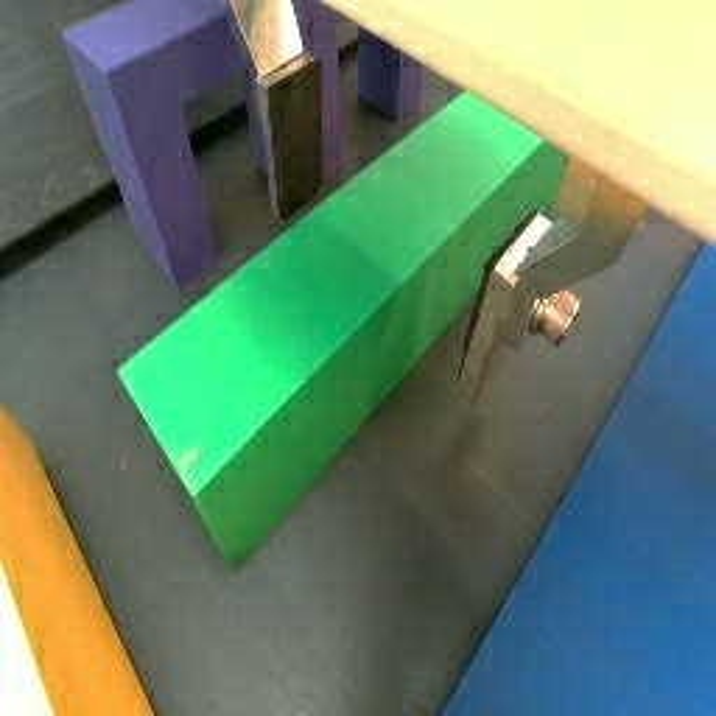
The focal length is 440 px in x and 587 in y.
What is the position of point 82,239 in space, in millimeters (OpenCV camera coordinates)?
(-119, -41, 194)

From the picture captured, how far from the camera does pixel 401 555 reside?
124 millimetres

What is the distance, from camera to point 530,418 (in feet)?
0.472

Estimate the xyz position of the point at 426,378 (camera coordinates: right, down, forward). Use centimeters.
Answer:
(2.7, 0.5, 15.2)

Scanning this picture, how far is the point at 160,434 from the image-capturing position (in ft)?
0.332

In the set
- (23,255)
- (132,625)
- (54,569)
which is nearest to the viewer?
(54,569)

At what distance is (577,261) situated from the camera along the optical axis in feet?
0.298

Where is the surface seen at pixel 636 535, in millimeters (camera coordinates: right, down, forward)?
(57, 26, 87)

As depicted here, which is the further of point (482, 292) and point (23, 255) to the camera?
point (23, 255)

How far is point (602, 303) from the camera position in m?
0.168

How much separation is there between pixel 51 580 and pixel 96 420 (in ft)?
0.221

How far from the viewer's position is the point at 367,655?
0.111 metres

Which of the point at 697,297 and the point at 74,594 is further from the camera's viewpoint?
the point at 697,297

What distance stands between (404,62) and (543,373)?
0.135 metres

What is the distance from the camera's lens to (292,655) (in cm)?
11.2

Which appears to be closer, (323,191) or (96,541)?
(96,541)

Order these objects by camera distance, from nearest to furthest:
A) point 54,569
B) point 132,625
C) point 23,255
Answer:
point 54,569 → point 132,625 → point 23,255

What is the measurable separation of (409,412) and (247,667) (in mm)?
74

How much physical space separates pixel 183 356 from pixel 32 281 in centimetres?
11.7

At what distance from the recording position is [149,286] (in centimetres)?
17.8

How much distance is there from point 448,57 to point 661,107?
0.088 feet

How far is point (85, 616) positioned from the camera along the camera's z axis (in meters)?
0.095

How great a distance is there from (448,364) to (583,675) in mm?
89
